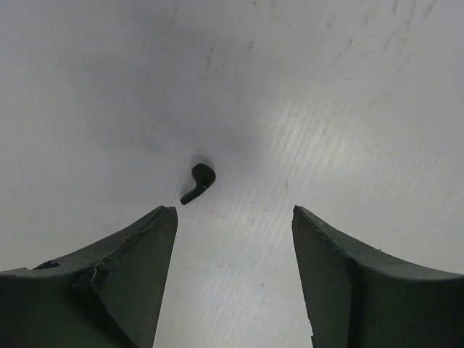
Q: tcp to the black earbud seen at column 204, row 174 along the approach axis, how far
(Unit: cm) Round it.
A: around 4 cm
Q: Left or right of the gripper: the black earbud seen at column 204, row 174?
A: left
